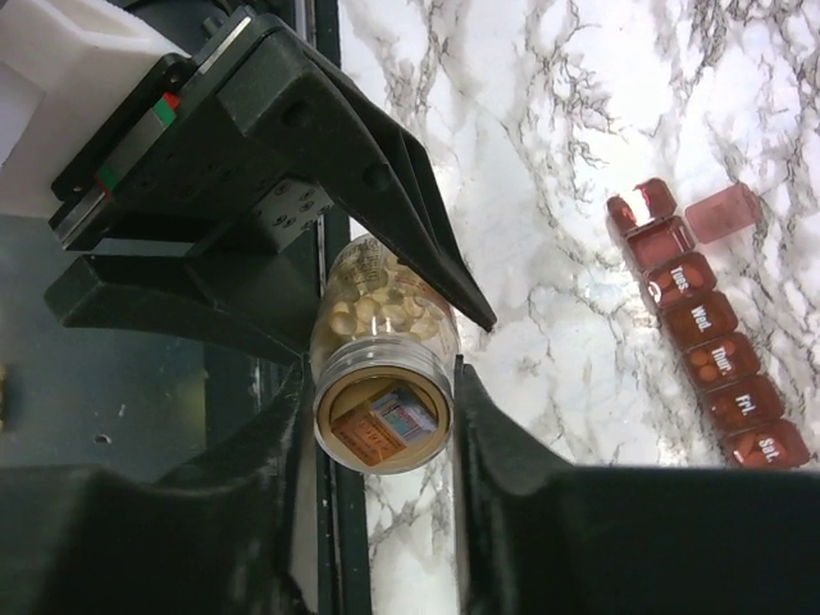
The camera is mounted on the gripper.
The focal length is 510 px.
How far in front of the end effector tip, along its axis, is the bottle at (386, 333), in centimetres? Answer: 0.6 cm
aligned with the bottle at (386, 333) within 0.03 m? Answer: Yes
